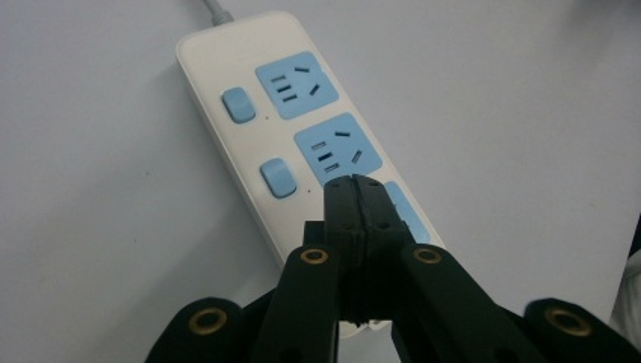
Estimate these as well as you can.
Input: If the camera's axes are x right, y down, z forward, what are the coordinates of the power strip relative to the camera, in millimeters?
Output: (-12, -21, 161)
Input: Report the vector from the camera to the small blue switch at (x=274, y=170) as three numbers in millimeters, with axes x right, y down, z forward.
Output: (-22, -5, 154)
